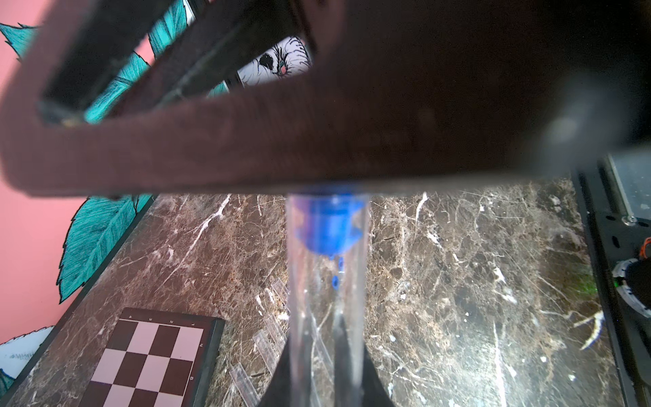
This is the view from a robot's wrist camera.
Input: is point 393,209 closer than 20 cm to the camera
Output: nope
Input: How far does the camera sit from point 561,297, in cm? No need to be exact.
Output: ~29 cm
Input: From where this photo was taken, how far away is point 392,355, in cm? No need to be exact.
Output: ~28 cm
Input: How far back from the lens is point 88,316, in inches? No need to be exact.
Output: ~14 in
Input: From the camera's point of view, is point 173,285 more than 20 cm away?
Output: yep
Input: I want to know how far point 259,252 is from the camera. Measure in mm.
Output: ~372 mm
